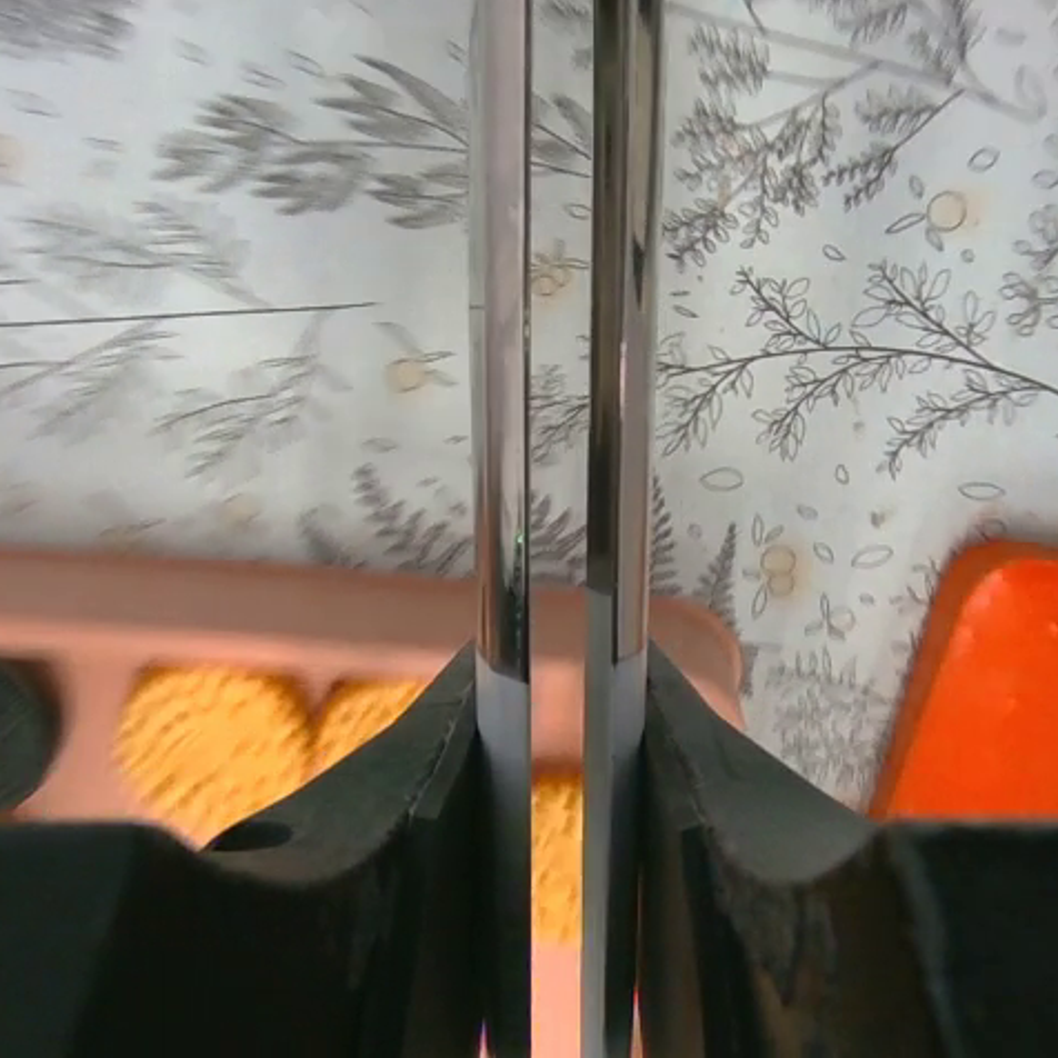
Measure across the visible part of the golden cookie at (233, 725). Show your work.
Real size: about 4.9 cm
Edges: (132, 785), (297, 689)
Size in the image = sqrt((297 - 132)^2 + (785 - 689)^2) = 191 px
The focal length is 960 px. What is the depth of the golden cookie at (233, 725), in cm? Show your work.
Distance = focal length * real size / size in the image = 960 * 4.9 / 191 = 24.6 cm
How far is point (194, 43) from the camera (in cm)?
21.5
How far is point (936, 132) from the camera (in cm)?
22.1
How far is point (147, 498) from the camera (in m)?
0.25
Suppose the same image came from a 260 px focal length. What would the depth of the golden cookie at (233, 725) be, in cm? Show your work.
Distance = focal length * real size / size in the image = 260 * 4.9 / 191 = 6.7 cm
